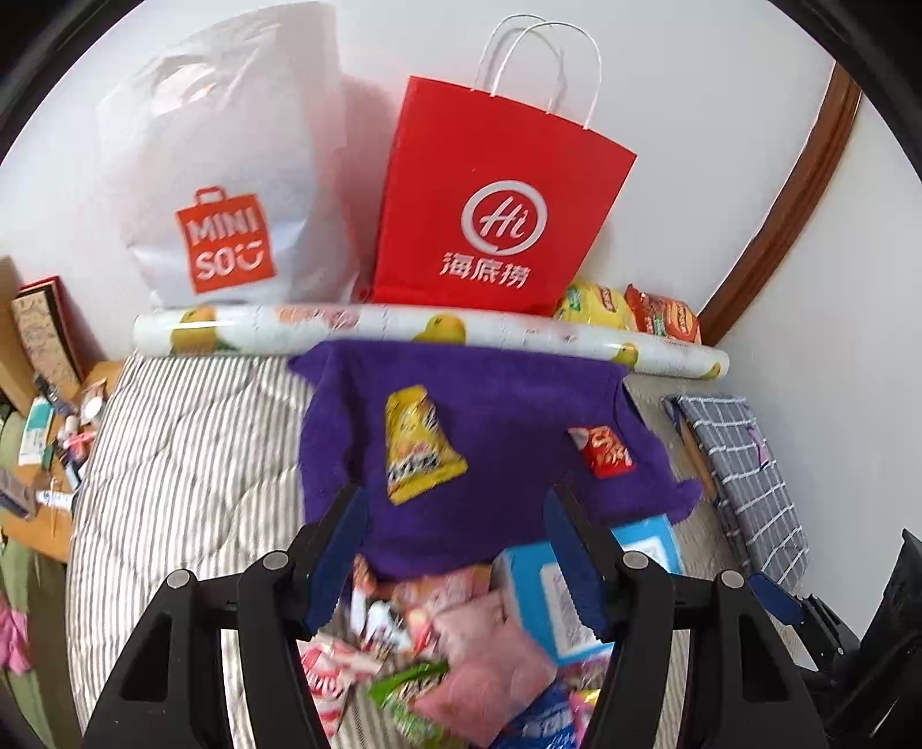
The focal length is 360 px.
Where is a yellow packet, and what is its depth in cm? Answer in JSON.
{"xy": [424, 461], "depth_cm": 26.6}
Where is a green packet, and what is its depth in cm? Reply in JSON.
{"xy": [395, 692], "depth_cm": 16.6}
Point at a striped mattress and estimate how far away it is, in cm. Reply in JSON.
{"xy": [193, 482], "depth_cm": 22.8}
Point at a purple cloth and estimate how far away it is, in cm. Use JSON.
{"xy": [507, 409], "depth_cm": 35.6}
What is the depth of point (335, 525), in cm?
8.9
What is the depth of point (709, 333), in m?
0.63
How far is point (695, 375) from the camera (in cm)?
49.1
